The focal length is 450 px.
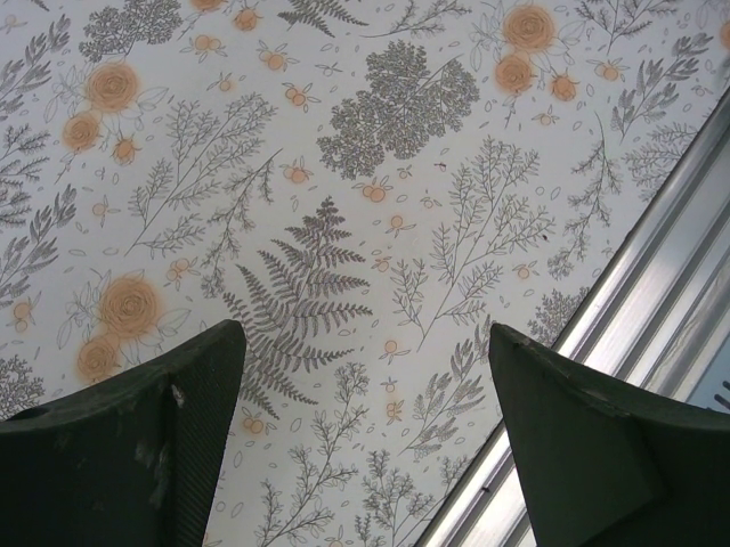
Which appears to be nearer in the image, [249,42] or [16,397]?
[16,397]

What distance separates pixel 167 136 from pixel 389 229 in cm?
18.3

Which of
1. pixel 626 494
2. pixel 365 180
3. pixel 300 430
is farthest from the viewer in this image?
pixel 365 180

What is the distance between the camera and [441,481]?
296 millimetres

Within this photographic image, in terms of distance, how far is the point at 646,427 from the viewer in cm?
6.7

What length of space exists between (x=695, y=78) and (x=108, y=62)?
0.45 metres

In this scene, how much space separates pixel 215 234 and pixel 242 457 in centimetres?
15.7

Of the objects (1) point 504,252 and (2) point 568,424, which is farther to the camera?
(1) point 504,252

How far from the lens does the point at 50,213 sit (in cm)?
32.9

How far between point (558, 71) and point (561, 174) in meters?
0.08

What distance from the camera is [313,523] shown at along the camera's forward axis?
293 mm

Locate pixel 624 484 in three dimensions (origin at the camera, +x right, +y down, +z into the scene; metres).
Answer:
(0.043, 0.035, 0.073)

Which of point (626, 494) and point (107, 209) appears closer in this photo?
point (626, 494)

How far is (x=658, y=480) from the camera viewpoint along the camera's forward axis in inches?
2.57

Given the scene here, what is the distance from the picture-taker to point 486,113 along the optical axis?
0.33m

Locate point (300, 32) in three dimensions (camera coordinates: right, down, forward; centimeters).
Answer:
(-4.7, -19.0, 34.7)

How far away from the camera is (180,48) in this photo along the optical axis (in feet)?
1.14

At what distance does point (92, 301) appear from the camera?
0.32 m

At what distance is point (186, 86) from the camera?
34.2 centimetres

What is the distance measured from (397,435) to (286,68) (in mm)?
283

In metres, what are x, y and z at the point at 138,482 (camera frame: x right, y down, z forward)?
(-0.041, 0.039, 0.082)

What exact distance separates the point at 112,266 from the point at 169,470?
0.888 feet

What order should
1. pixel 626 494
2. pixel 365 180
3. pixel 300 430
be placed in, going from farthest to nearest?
pixel 365 180 → pixel 300 430 → pixel 626 494
